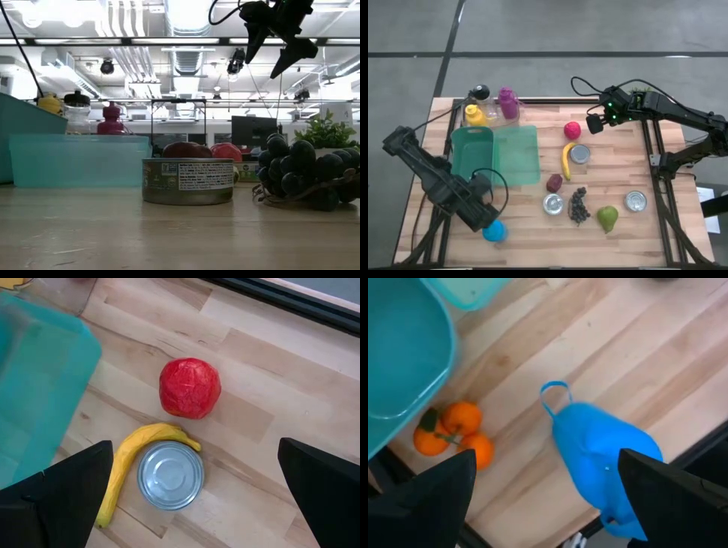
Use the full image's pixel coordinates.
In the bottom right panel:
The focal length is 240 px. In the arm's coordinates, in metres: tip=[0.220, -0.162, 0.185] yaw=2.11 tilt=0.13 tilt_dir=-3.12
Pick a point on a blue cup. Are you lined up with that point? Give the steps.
Blue cup: at (603, 458)
Where the gripper would land: (525, 392)
Gap right in the picture ~ 0.049 m
Gap up in the picture ~ -0.028 m
Picture right, in the arm's axes = (cos(yaw), sin(yaw)) = (cos(2.11), sin(2.11)) = (-0.513, 0.858)
Picture up, in the arm's axes = (-sin(yaw), cos(yaw)) = (-0.858, -0.513)
Move = gap right * picture right + gap up * picture up = 0.049 * (-0.513, 0.858) + (-0.028) * (-0.858, -0.513) = (-0.001, 0.056) m
Target = tip + move = (0.220, -0.162) + (-0.001, 0.056) = (0.219, -0.106) m
Distance to move = sqrt((-0.001)**2 + 0.056**2) = 0.056 m
Lined up (within 0.02 m)? 0.056 >= 0.02, so no
